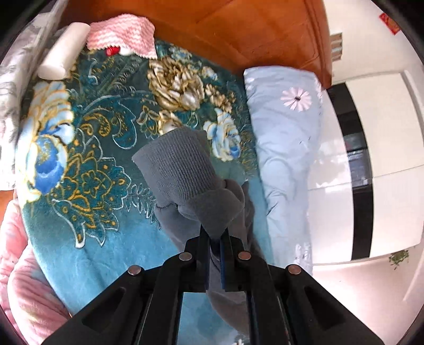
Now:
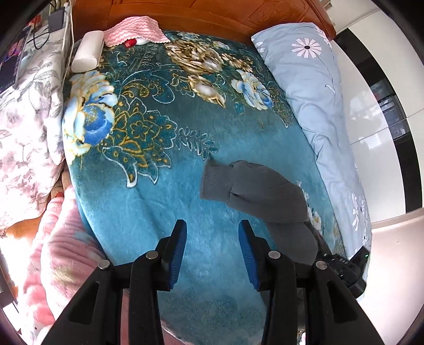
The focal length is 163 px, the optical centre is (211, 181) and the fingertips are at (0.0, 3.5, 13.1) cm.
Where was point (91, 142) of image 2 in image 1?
[41, 189]
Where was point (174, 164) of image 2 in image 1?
[121, 227]
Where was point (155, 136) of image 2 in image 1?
[106, 193]
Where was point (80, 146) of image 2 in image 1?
[31, 190]
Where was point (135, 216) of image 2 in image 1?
[83, 275]
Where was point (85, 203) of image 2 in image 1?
[38, 254]
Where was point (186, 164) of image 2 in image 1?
[134, 228]
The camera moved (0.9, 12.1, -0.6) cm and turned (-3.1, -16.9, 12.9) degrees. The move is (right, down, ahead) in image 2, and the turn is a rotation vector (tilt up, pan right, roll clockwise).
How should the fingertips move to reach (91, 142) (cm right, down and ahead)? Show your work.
In image 1: (41, 189)
Lens distortion: too large to triangulate
Depth by eye ~ 21.8 cm
Right of the camera ~ -20.5 cm
Down from the camera ~ -6.6 cm
From the fingertips = (right, down, depth) - fingertips = (-20.5, -6.6, 21.8) - (0.0, 3.5, 13.1) = (-20.5, -10.1, 8.7) cm
Between the fingers? no
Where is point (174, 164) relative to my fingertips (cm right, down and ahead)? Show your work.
In image 1: (121, 227)
Lens distortion: too large to triangulate
Depth by eye ~ 28.7 cm
Right of the camera = (x - centre x) * depth / focal length = (174 - 211) * 28.7 / 163 = -6.5 cm
Down from the camera = (y - centre y) * depth / focal length = (164 - 181) * 28.7 / 163 = -3.0 cm
From the fingertips = (right, down, depth) - fingertips = (-6.5, -3.0, 28.7) - (0.0, 3.5, 13.1) = (-6.5, -6.5, 15.6) cm
Between the fingers? no
